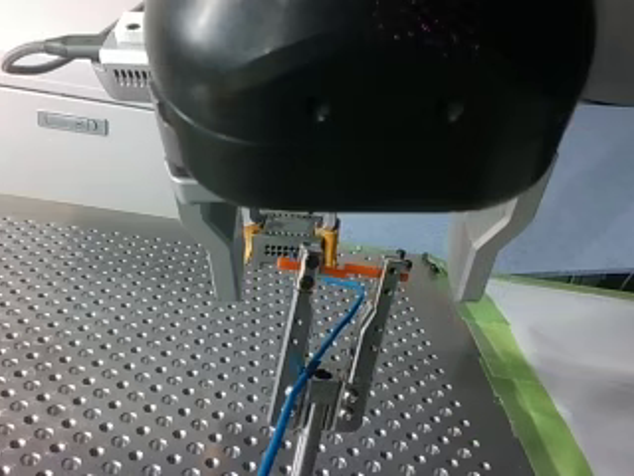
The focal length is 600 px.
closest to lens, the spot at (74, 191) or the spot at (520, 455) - The spot at (520, 455)
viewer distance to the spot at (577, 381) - 48.5 cm
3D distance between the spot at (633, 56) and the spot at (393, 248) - 70.4 cm
